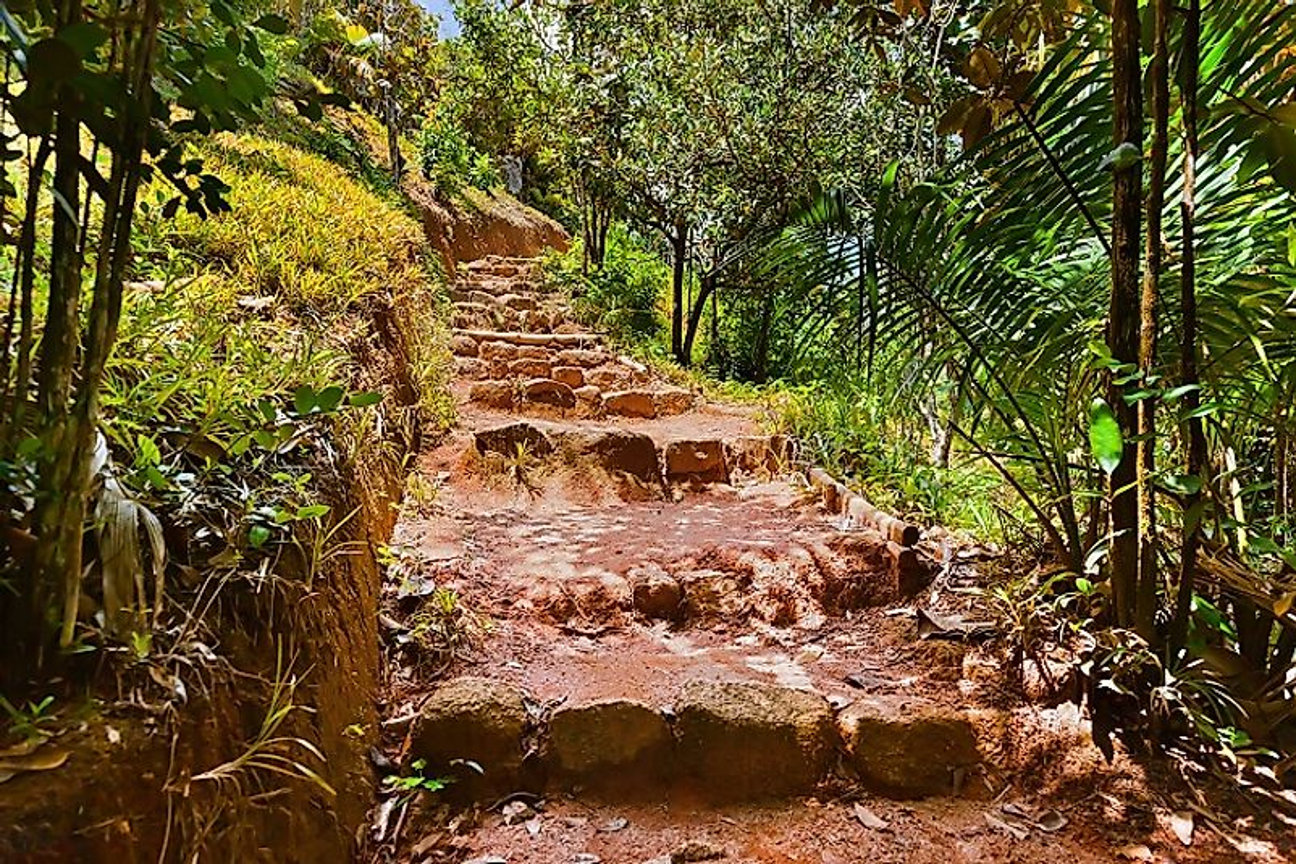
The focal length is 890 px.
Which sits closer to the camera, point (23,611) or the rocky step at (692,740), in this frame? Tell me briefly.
Point (23,611), by the look of it.
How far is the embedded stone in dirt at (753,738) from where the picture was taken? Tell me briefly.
Looks like 2.22 metres.
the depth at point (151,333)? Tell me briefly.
Estimated at 2.08 metres.
